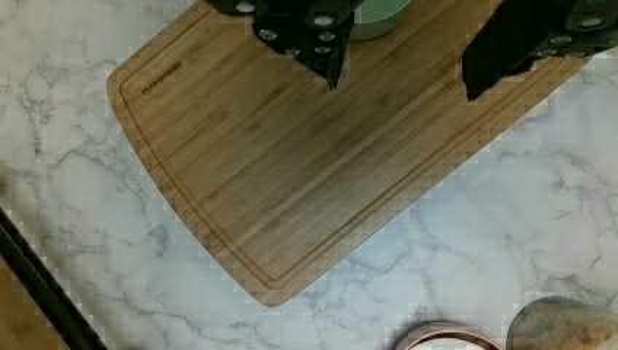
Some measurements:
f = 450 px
What's the z-distance of the surface at 107,86 from the camera? Report lengths in centimetres.
47.4 cm
Depth reading at the cutting board at 305,153? Report lengths in centimetres.
44.4 cm
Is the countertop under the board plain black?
No, it's white with grey marbling.
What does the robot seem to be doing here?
It seems to be handling or reaching for a green item by the board, though the exact task isn't clear.
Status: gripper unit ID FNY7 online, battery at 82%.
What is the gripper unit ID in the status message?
The gripper unit ID is FNY7.
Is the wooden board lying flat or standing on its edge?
The wooden board is lying flat.
The surface at 107,86 from the cutting board at 305,153, distance? Report lengths in centimetres.
22.2 cm
